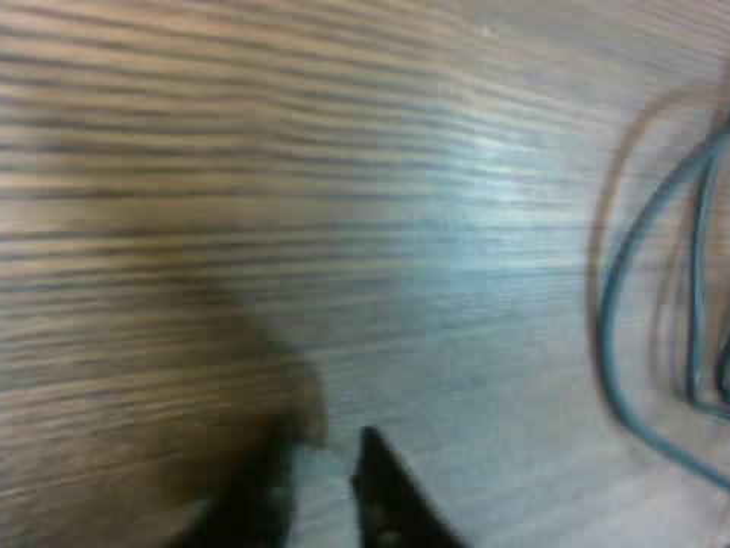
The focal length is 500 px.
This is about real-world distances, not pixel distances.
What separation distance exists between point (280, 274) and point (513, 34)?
7.2 centimetres

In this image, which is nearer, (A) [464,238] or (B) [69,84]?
(B) [69,84]

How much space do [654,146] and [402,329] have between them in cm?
9.4

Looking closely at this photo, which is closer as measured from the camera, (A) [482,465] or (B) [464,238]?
(B) [464,238]

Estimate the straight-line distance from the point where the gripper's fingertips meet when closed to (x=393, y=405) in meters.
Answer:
0.022

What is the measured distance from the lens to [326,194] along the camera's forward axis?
0.299ft

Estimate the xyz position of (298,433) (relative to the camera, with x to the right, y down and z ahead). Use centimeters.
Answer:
(-1.4, 3.2, 9.9)

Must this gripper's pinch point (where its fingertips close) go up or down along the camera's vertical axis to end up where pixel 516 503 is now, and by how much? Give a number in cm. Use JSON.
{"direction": "down", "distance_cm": 3.2}

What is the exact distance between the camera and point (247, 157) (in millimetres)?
82

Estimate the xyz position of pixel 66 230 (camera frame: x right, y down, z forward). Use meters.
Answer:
(-0.044, -0.006, 0.069)

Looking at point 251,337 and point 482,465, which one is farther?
point 482,465

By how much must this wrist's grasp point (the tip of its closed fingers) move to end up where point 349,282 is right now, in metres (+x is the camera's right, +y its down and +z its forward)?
(0.005, -0.032, 0.003)

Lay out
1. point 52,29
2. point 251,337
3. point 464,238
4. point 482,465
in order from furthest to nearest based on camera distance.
1. point 482,465
2. point 464,238
3. point 251,337
4. point 52,29

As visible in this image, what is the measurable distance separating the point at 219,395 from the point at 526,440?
3.64 inches

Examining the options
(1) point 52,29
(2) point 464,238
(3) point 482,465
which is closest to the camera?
(1) point 52,29

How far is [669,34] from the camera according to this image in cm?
13.6

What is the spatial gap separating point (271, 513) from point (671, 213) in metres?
0.147

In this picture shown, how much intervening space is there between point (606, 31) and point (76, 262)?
0.415 ft

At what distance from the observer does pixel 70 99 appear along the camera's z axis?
0.066 m

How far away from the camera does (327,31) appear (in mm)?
85

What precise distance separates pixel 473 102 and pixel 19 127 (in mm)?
83

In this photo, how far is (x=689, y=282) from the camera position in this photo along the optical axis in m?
0.170

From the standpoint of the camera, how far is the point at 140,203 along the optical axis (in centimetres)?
7.4

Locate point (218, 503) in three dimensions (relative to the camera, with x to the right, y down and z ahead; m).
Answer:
(-0.019, 0.029, 0.061)

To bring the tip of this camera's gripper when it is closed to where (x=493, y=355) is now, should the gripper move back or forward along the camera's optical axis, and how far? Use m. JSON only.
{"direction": "forward", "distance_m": 0.031}

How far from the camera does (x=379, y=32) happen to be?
0.090 meters

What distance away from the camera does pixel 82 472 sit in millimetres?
78
